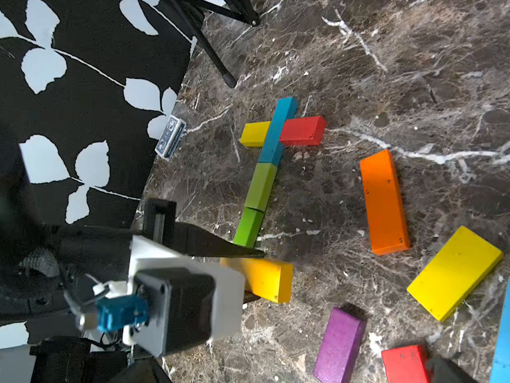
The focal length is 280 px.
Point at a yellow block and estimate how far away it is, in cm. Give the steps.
Location: (467, 256)
Edge pixels: (424, 306), (483, 239)
Apparent span = sqrt((483 - 424)^2 + (306 - 239)^2) = 89 px
Actual span ≈ 6.0 cm
Depth = focal length * actual span / apparent span = 280 * 6.0 / 89 = 18.9 cm
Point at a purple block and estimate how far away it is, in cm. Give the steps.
Location: (344, 334)
Edge pixels: (321, 345), (356, 356)
Apparent span = sqrt((356 - 321)^2 + (356 - 345)^2) = 37 px
Actual span ≈ 3.0 cm
Depth = focal length * actual span / apparent span = 280 * 3.0 / 37 = 22.7 cm
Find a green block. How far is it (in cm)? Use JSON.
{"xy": [264, 175], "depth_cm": 36.9}
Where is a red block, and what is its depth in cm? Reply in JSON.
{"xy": [302, 131], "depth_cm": 34.3}
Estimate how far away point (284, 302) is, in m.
0.227
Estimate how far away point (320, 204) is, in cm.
31.2
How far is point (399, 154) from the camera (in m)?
0.265
